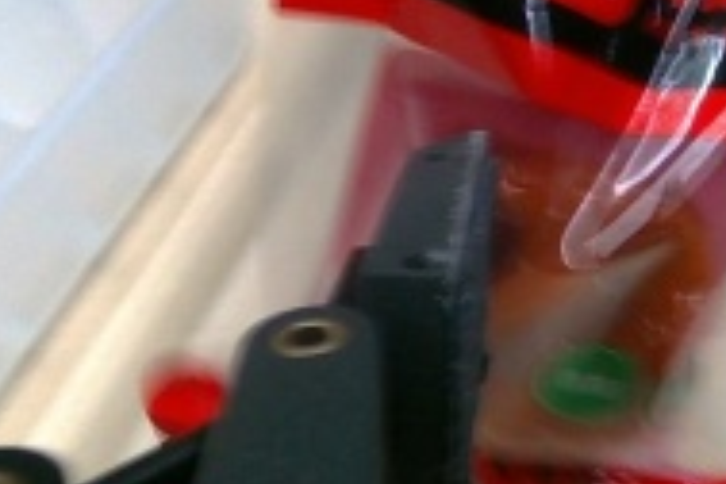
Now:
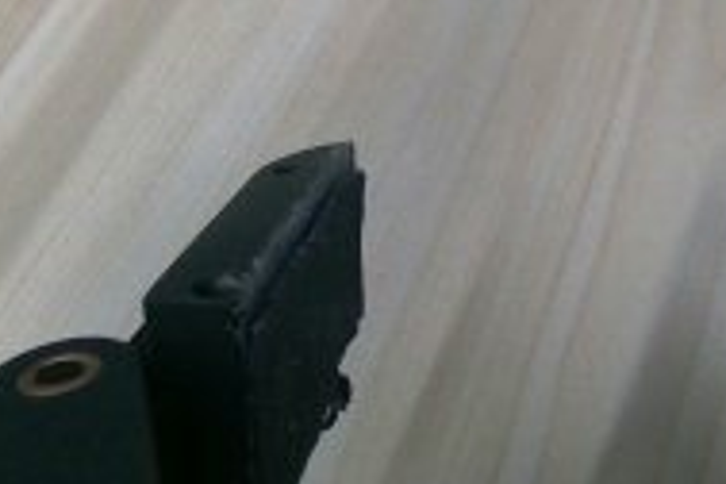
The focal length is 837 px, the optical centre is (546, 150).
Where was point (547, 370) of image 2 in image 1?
out of view
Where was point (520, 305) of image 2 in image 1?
out of view
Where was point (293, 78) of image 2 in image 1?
hidden
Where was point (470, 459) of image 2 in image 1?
out of view
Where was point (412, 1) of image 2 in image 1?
hidden
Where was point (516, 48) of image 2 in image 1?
hidden
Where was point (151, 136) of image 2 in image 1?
out of view
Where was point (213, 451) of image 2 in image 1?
on the gripper
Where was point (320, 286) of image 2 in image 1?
on the gripper
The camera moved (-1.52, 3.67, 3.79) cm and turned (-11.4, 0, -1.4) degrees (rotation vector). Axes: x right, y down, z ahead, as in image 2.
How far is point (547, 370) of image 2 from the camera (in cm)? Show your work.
Same point in image 1: out of view, so can't triangulate
Depth by eye ≈ 13.0 cm
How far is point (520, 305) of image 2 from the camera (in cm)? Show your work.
Same point in image 1: out of view, so can't triangulate
Depth by eye ≈ 13.4 cm
